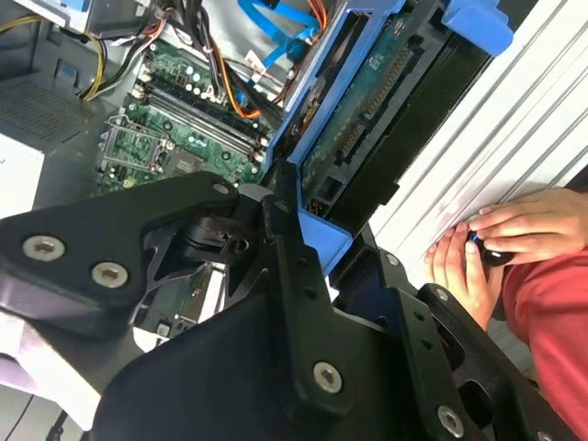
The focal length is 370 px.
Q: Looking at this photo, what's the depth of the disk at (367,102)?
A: 11.3 cm from the camera.
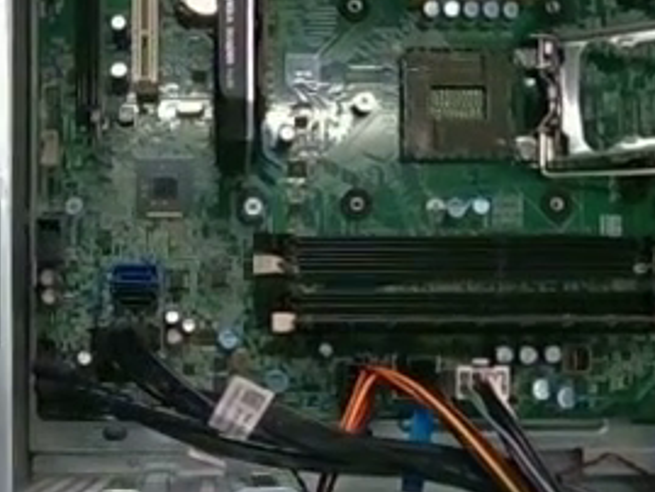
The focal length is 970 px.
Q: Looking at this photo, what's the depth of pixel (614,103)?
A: 38.7 cm from the camera.
